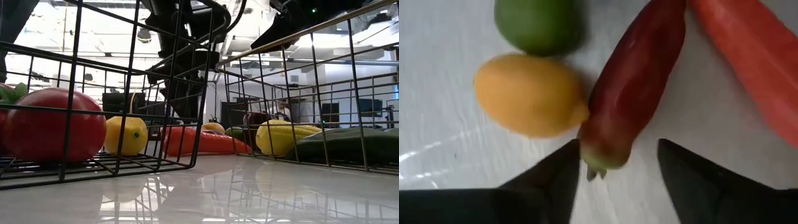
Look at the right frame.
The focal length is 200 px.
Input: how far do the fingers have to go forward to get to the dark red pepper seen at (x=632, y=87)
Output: Around 16 mm
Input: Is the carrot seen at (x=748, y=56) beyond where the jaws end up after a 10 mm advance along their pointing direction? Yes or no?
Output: Yes
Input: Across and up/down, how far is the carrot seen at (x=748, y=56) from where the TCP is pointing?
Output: 78 mm right, 47 mm up
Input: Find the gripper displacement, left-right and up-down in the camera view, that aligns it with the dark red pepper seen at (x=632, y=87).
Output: 8 mm right, 30 mm up
